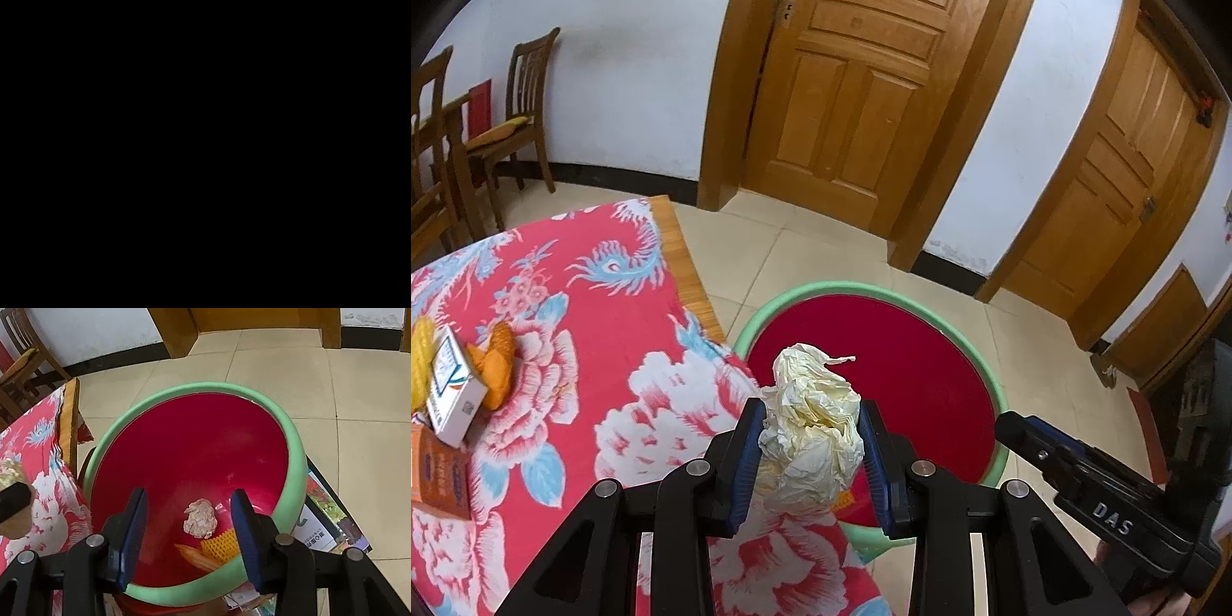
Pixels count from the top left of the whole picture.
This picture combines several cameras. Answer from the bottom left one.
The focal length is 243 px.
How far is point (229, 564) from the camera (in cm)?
13.9
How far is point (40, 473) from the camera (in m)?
0.265
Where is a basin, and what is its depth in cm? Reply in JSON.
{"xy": [294, 455], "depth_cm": 17.2}
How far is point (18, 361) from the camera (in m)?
1.473
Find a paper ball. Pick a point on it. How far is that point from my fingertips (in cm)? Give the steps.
Where the fingertips would meet: pixel (191, 499), depth ≈ 12.9 cm
Paper ball: pixel (200, 518), depth ≈ 40.5 cm
Ahead = object depth − fingertip depth = 40.5 − 12.9 = 27.6 cm
Right of the fingertips ≈ 1.9 cm
Down from the fingertips ≈ 11.4 cm
Straight-line distance = √(ahead² + right² + down²) = √(27.6² + 1.9² + 11.4²) = 29.9 cm
